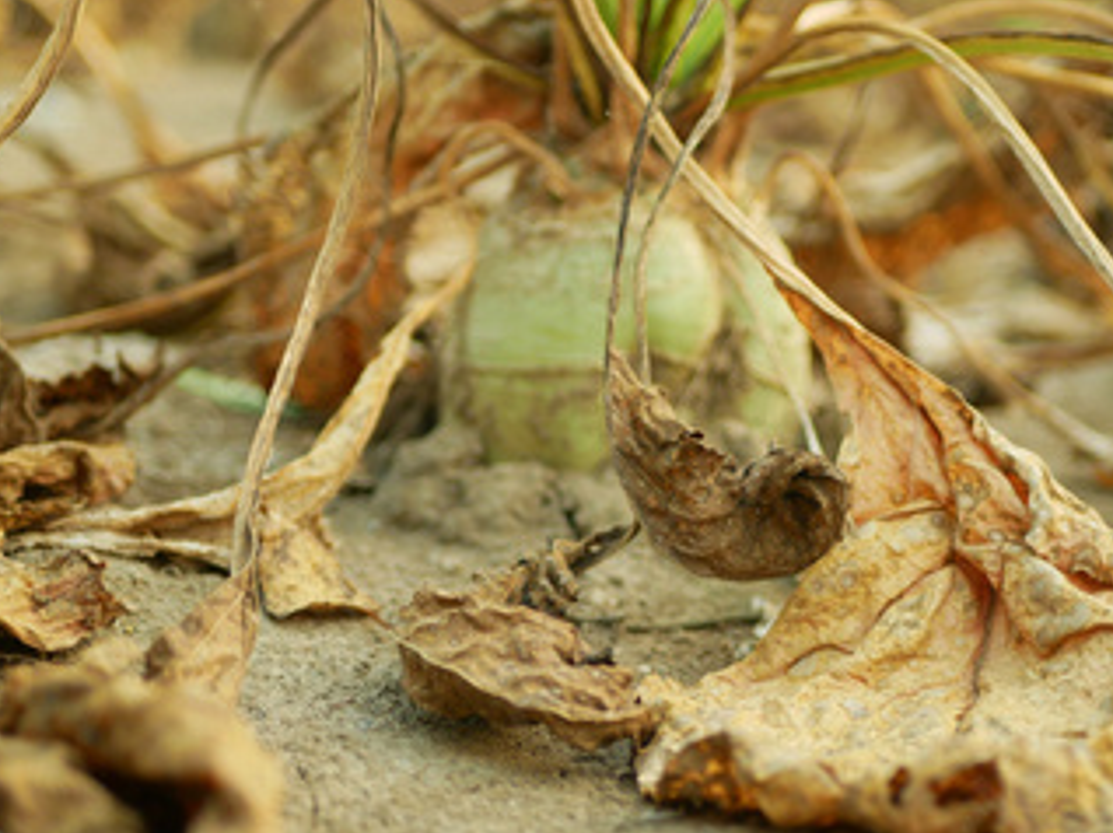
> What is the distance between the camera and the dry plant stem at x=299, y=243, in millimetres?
462 mm
